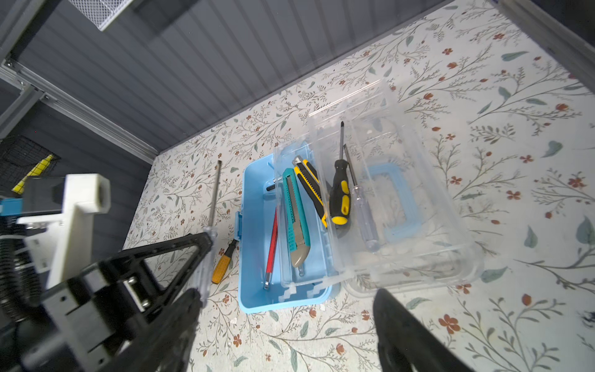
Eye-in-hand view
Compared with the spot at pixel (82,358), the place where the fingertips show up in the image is higher.
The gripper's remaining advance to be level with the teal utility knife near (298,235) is 0.18 m.
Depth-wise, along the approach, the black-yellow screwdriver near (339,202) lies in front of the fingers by 0.15 m.
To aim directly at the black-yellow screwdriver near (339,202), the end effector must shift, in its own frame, down.
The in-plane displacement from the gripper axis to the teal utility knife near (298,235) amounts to 0.02 m right and 0.12 m down.
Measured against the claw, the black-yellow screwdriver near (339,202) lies right.
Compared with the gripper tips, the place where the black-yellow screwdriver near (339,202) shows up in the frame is higher.
